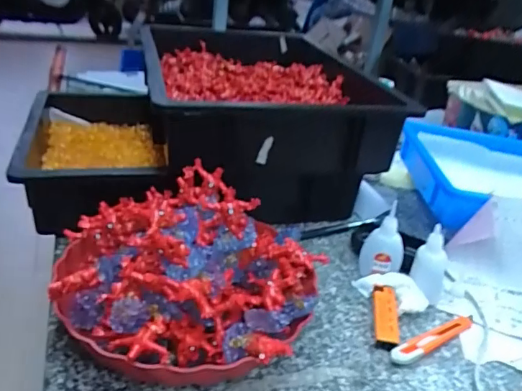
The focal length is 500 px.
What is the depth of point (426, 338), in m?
0.50
